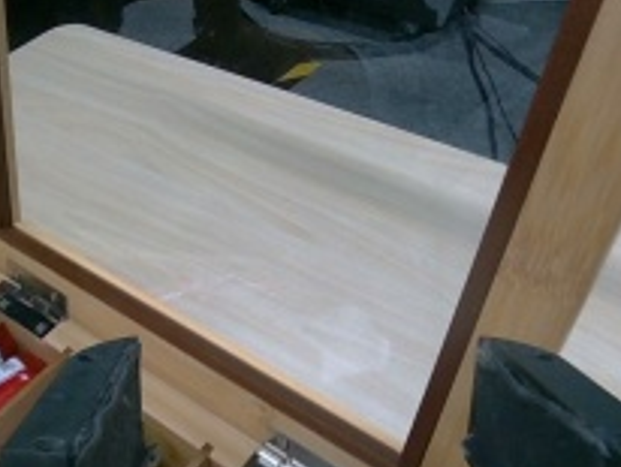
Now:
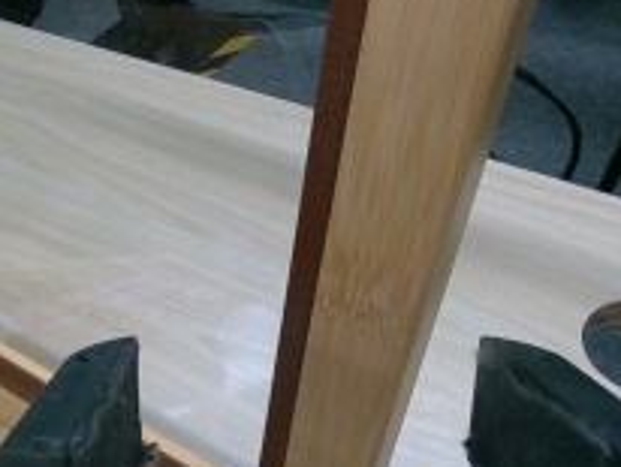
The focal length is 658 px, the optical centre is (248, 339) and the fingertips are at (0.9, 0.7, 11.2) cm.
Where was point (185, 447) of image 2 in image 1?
[338, 401]
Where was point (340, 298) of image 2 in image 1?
[521, 268]
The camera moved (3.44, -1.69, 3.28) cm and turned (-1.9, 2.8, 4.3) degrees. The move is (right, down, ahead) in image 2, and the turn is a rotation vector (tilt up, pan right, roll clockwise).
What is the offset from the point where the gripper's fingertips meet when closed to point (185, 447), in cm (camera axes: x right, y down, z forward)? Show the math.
In image 1: (338, 401)
Lens distortion: small
Corrected for the turn = (338, 401) rotated by (1.9, -2.8, -4.3) degrees = (309, 373)
Shift in x = 309 - 185 = 124 px
Pixels from centre = 309 - 248 = 61 px
Depth = (focal length * move right - pixels from centre * move ahead) / shift = (658 * 3.44 - 61 * 3.28) / 124 = (2263.52 - 200.08) / 124 = 2063.44 / 124 = 16.6 cm
Right of the camera = (x - centre x) * depth / focal length = (185 - 248) * 16.6 / 658 = -1.6 cm
Down from the camera = (y - centre y) * depth / focal length = (447 - 339) * 16.6 / 658 = 2.7 cm
Offset = (right, down, depth) - fingertips = (-1.6, 2.7, 16.6) - (0.9, 0.7, 11.2) = (-2.5, 2.0, 5.4) cm
Is that point where the fingertips would close? no
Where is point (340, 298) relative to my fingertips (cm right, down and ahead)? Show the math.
In image 1: (521, 268)
Lens distortion: small
Corrected for the turn = (521, 268) rotated by (1.9, -2.8, -4.3) degrees = (478, 229)
Shift in x = 478 - 340 = 138 px
Pixels from centre = 478 - 248 = 230 px
Depth = (focal length * move right - pixels from centre * move ahead) / shift = (658 * 3.44 - 230 * 3.28) / 138 = (2263.52 - 754.4) / 138 = 1509.12 / 138 = 10.9 cm
Right of the camera = (x - centre x) * depth / focal length = (340 - 248) * 10.9 / 658 = 1.5 cm
Down from the camera = (y - centre y) * depth / focal length = (298 - 339) * 10.9 / 658 = -0.7 cm
Offset = (right, down, depth) - fingertips = (1.5, -0.7, 10.9) - (0.9, 0.7, 11.2) = (0.6, -1.4, -0.3) cm
Is that point where the fingertips would close? maybe
